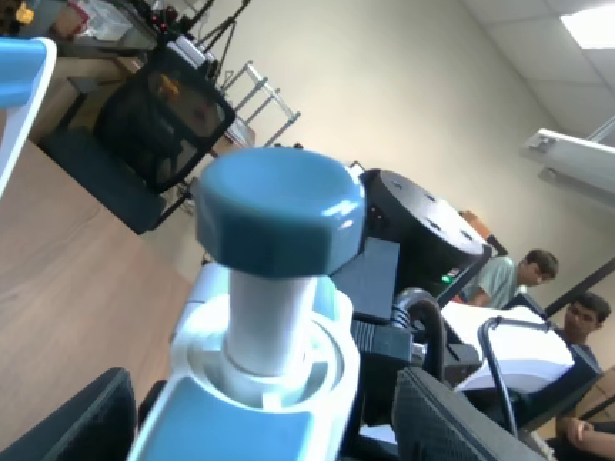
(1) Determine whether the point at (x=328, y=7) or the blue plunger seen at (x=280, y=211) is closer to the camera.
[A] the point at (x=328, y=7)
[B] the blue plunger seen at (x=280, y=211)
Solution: B
